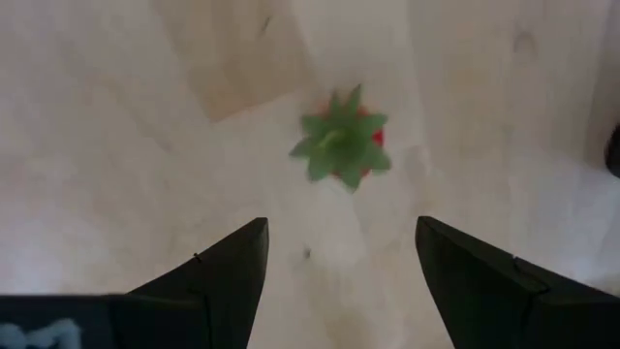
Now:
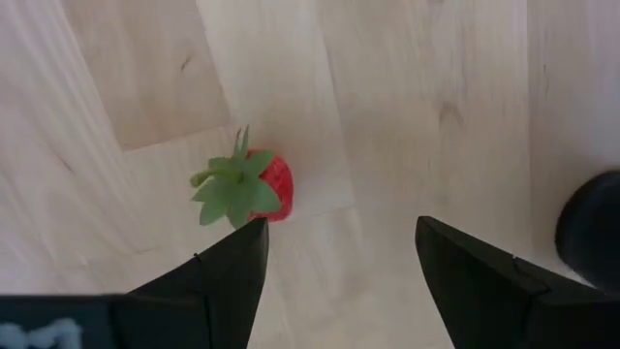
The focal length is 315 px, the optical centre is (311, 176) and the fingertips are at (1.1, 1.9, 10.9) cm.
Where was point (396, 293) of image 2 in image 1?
[457, 212]
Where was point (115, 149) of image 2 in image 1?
[205, 122]
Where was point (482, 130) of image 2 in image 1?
[554, 56]
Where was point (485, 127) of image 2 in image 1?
[558, 52]
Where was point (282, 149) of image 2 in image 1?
[364, 99]
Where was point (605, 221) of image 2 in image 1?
out of view
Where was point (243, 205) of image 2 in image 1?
[352, 162]
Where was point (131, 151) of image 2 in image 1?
[219, 121]
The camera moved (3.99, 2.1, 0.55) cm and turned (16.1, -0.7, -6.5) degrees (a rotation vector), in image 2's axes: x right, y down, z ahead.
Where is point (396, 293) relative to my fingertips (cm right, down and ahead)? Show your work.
In image 1: (457, 212)
Lens distortion: small
With the camera's turn undone = (457, 212) rotated by (-16.1, 0.7, 6.5) degrees = (464, 326)
Parallax in x = 464 - 396 = 68 px
Pixels from centre = 464 - 311 = 153 px
Depth = (focal length * move right - pixels from centre * move ahead) / parallax = (315 * 3.99 - 153 * 0.55) / 68 = (1256.85 - 84.15) / 68 = 1172.7 / 68 = 17.2 cm
Right of the camera = (x - centre x) * depth / focal length = (396 - 311) * 17.2 / 315 = 4.6 cm
Down from the camera = (y - centre y) * depth / focal length = (293 - 176) * 17.2 / 315 = 6.4 cm
Offset = (right, down, depth) - fingertips = (4.6, 6.4, 17.2) - (1.1, 1.9, 10.9) = (3.5, 4.5, 6.3) cm
Between the fingers? no
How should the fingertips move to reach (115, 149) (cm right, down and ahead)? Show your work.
In image 1: (205, 122)
Lens distortion: small
With the camera's turn undone = (205, 122) rotated by (-16.1, 0.7, 6.5) degrees = (212, 200)
Parallax in x = 212 - 115 = 97 px
Pixels from centre = 212 - 311 = -99 px
Depth = (focal length * move right - pixels from centre * move ahead) / parallax = (315 * 3.99 - (-99) * 0.55) / 97 = (1256.85 - (-54.45)) / 97 = 1311.3 / 97 = 13.5 cm
Right of the camera = (x - centre x) * depth / focal length = (115 - 311) * 13.5 / 315 = -8.4 cm
Down from the camera = (y - centre y) * depth / focal length = (149 - 176) * 13.5 / 315 = -1.2 cm
Offset = (right, down, depth) - fingertips = (-8.4, -1.2, 13.5) - (1.1, 1.9, 10.9) = (-9.5, -3.1, 2.6) cm
Between the fingers? no
